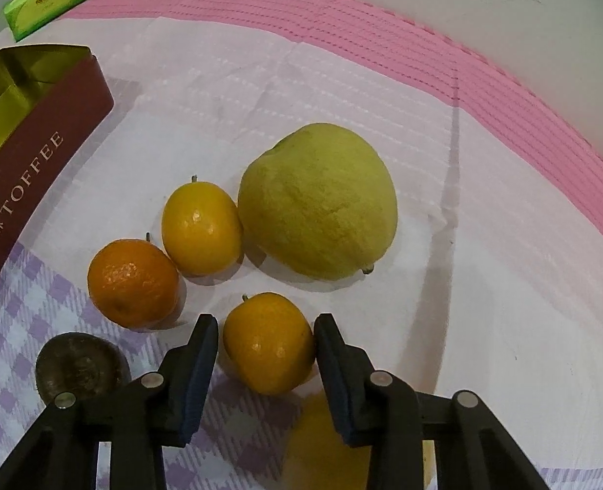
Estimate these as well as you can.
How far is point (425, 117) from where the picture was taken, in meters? Point (425, 117) sits about 0.21 meters away.
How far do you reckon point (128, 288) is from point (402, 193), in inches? About 6 inches.
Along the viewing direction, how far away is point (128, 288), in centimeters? The depth is 9 centimeters.
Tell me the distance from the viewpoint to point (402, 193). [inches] About 7 inches.
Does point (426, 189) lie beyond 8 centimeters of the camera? yes
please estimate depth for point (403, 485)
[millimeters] It's about 43 millimeters away.
